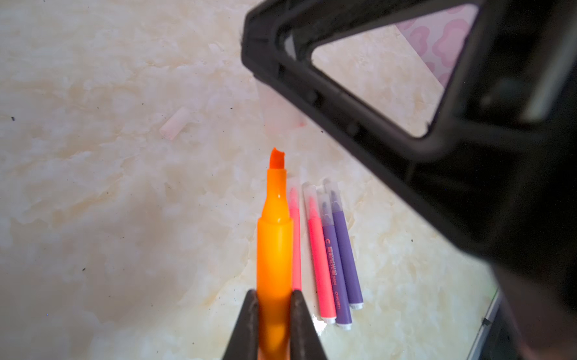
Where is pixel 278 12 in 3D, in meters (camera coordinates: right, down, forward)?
(-0.003, -0.046, 0.063)

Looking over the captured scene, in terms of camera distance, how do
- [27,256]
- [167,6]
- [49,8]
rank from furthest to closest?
[167,6] > [49,8] > [27,256]

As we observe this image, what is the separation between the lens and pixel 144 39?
25.7 cm

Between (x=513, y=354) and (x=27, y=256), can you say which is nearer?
(x=27, y=256)

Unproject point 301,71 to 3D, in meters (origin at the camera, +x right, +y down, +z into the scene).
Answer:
(0.003, -0.028, 0.061)

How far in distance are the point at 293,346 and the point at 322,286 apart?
18.3 cm

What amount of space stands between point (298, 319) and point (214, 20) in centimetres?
37.5

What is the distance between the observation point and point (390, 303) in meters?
0.269

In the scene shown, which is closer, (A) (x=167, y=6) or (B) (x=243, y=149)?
(B) (x=243, y=149)

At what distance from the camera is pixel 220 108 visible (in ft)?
0.873

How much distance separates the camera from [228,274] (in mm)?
207

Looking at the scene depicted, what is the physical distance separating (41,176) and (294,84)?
0.788 feet

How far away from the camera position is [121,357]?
0.158m

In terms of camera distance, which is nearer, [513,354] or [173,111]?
[173,111]

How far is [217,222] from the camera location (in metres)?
0.219

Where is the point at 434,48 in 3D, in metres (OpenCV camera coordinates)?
(0.347, -0.294, 0.549)

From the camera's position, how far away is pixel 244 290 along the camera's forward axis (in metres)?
0.208

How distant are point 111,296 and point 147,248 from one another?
0.131 feet

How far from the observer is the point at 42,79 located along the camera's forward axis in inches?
7.73

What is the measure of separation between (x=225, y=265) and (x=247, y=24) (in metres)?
0.193

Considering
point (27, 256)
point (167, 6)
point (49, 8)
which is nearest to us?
point (27, 256)

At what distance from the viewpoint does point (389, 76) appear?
1.459ft

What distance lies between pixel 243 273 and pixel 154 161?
13.9 cm
